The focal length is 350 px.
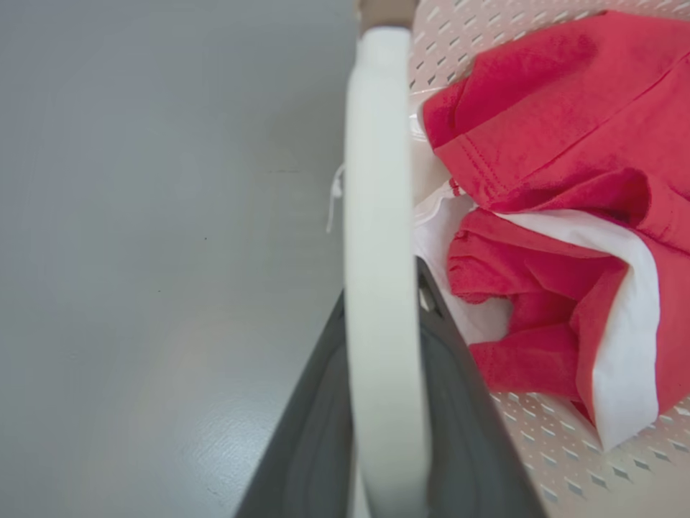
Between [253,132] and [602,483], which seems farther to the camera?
[253,132]

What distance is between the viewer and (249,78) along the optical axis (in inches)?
7.47

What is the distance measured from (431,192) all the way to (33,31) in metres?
0.206

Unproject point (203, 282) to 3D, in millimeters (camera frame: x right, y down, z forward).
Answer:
(-76, 12, 198)

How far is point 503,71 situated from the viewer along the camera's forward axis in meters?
0.143

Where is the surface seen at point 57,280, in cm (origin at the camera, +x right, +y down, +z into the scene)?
(-14.2, 1.0, 18.4)

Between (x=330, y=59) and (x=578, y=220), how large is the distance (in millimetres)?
156

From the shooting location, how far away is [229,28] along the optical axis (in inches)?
7.27

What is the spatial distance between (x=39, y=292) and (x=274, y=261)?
114mm

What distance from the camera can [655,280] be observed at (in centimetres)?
11.8

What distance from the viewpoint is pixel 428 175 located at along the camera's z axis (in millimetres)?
168

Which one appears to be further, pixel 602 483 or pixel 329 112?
pixel 329 112

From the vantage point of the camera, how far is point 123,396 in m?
0.197

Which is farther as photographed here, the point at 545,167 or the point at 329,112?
the point at 329,112

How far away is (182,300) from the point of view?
19.7cm

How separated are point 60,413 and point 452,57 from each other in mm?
261

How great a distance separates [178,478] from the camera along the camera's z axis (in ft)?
0.682

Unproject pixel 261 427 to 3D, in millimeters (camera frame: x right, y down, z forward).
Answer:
(-48, 99, 214)

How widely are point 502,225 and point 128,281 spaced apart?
186mm

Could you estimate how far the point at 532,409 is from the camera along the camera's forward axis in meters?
0.163

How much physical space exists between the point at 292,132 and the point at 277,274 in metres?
0.080
